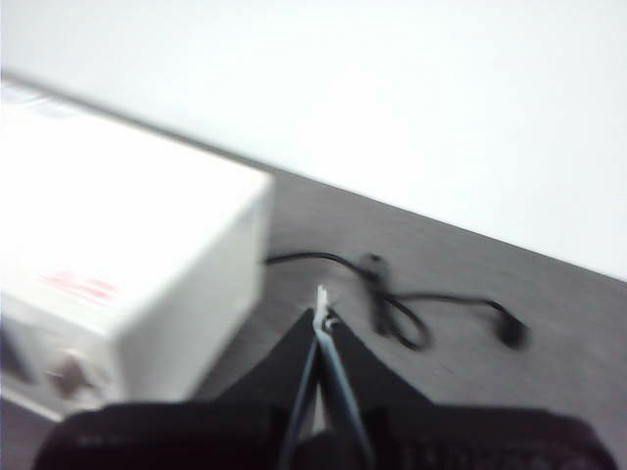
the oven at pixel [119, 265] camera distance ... 12 in.
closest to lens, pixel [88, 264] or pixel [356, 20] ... Pixel [88, 264].
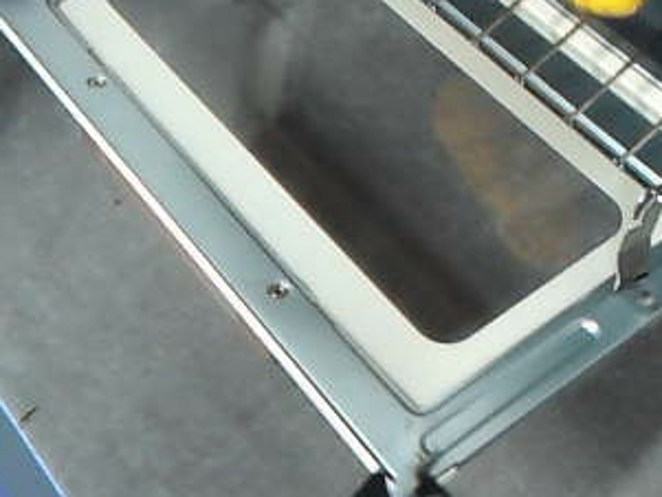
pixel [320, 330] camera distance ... 12 in.
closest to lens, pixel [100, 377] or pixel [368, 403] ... Pixel [368, 403].
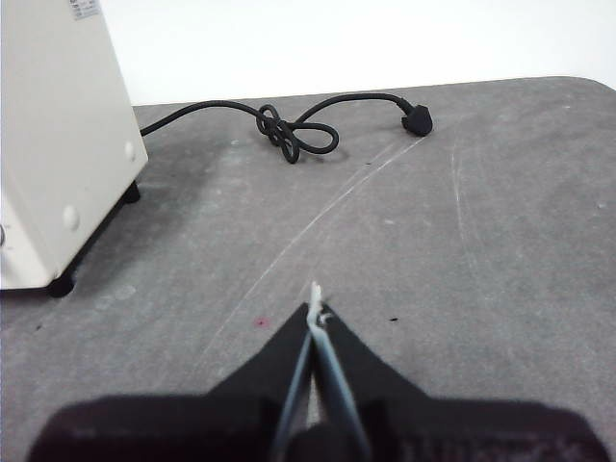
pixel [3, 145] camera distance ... 10 in.
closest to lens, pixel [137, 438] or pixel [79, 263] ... Pixel [137, 438].
